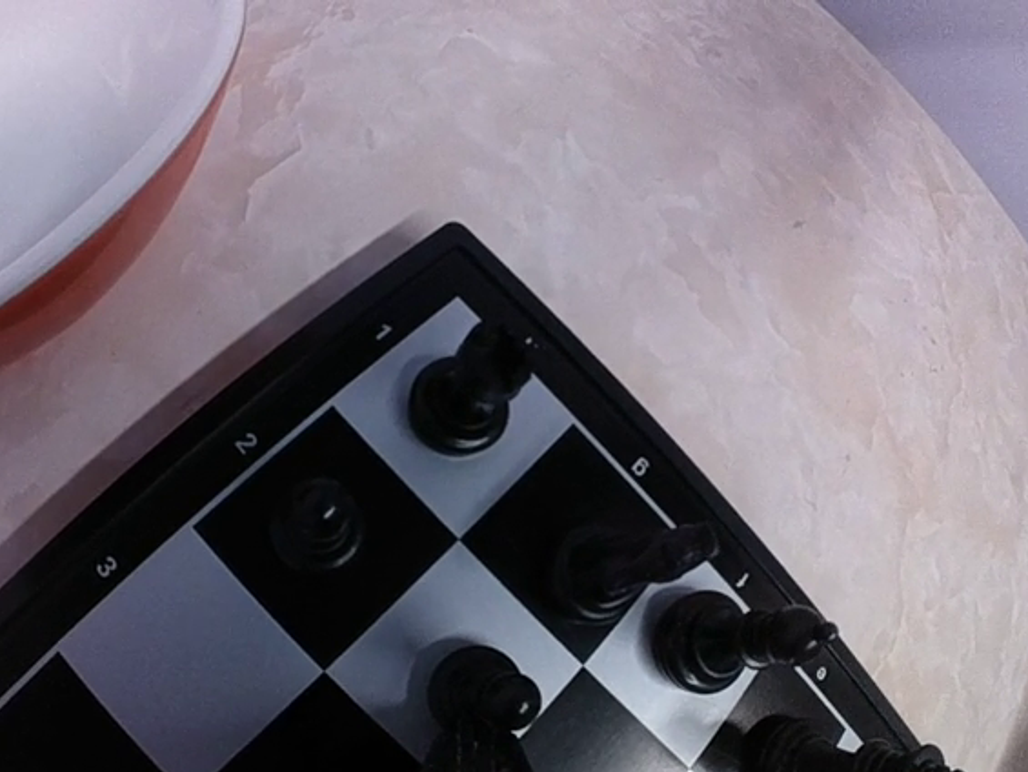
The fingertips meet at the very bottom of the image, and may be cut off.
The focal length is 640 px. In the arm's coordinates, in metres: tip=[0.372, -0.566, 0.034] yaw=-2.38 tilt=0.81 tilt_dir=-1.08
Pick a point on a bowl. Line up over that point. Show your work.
Bowl: at (35, 113)
Spot straight below the gripper: (446, 738)
Error right in the image ≈ -0.103 m
Error up in the image ≈ 0.128 m
Image right, in the arm's axes = (cos(yaw), sin(yaw)) = (cos(-2.38), sin(-2.38)) = (-0.724, -0.690)
Image up, in the arm's axes = (-sin(yaw), cos(yaw)) = (0.690, -0.724)
Move = error right × image right + error up × image up = -0.103 × (-0.724, -0.690) + 0.128 × (0.690, -0.724) = (0.163, -0.022) m
Target = tip + move = (0.372, -0.566) + (0.163, -0.022) = (0.535, -0.588) m
Length of the move = √(0.163² + (-0.022)²) = 0.164 m
Lined up before moving (within 0.02 m)? 0.164 ≥ 0.02, so no
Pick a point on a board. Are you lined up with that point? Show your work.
Board: at (168, 700)
Spot straight below the gripper: (446, 738)
Error right in the image ≈ -0.049 m
Error up in the image ≈ 0.008 m
Image right, in the arm's axes = (cos(yaw), sin(yaw)) = (cos(-2.38), sin(-2.38)) = (-0.724, -0.690)
Image up, in the arm's axes = (-sin(yaw), cos(yaw)) = (0.690, -0.724)
Move = error right × image right + error up × image up = -0.049 × (-0.724, -0.690) + 0.008 × (0.690, -0.724) = (0.041, 0.028) m
Target = tip + move = (0.372, -0.566) + (0.041, 0.028) = (0.413, -0.538) m
Length of the move = √(0.041² + 0.028²) = 0.050 m
Lined up (within 0.02 m)? 0.050 ≥ 0.02, so no
